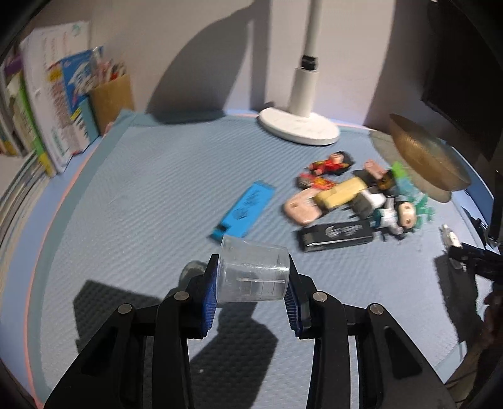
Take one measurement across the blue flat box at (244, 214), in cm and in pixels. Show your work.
Real size ≈ 2.6 cm
Edges: (233, 205), (254, 222)
Size in the image = √((254 - 233)² + (222 - 205)²) = 27 px
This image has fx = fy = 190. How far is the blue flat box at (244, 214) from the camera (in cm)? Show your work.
Distance from the camera = focal length × real size / size in the image = 190 × 2.6 / 27 = 18.3 cm
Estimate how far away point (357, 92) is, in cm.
36.6
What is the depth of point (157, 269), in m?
0.145
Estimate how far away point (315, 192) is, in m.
0.208
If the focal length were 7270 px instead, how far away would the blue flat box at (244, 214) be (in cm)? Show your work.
Distance from the camera = focal length × real size / size in the image = 7270 × 2.6 / 27 = 700.1 cm
